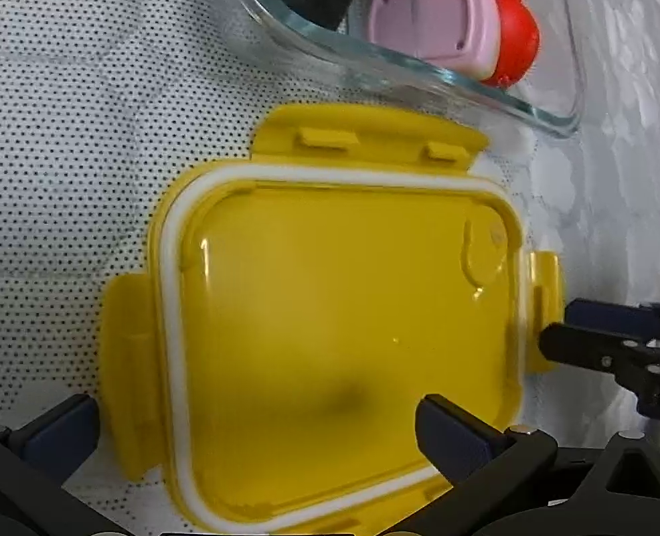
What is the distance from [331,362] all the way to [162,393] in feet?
0.22

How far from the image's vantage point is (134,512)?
0.489 ft

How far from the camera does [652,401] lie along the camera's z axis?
0.16m

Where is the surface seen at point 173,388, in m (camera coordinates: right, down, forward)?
(-0.049, 0.039, 0.151)

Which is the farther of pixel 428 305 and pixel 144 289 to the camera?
pixel 428 305

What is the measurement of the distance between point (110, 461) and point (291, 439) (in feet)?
0.22

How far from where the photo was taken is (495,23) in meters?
0.17

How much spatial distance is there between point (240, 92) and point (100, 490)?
0.498ft

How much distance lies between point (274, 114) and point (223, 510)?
0.14m

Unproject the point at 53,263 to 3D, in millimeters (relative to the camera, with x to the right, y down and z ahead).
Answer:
(-86, -2, 139)

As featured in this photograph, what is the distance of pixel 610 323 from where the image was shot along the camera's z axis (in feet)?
0.79

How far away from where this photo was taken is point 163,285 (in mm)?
151

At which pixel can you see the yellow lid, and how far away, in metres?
(341, 352), 0.190 metres

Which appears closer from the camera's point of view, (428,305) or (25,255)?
(25,255)

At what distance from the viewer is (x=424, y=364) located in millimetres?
214

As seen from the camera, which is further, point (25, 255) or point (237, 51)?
point (237, 51)

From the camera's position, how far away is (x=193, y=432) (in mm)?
157

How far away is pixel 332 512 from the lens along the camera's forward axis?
18.6 cm
